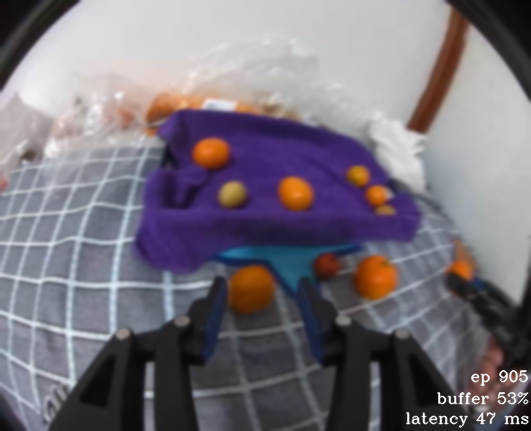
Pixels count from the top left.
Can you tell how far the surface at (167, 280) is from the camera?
approx. 13.5 centimetres
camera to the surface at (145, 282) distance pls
approx. 12.7 centimetres
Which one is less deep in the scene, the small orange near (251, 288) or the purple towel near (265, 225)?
the small orange
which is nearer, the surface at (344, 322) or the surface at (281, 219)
the surface at (344, 322)
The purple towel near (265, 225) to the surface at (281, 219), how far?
approx. 1.3 centimetres
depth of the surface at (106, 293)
approx. 11.0 centimetres
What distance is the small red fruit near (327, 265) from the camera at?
approx. 16.4 centimetres
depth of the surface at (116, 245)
approx. 13.6 centimetres
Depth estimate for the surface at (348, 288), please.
approx. 17.2 centimetres
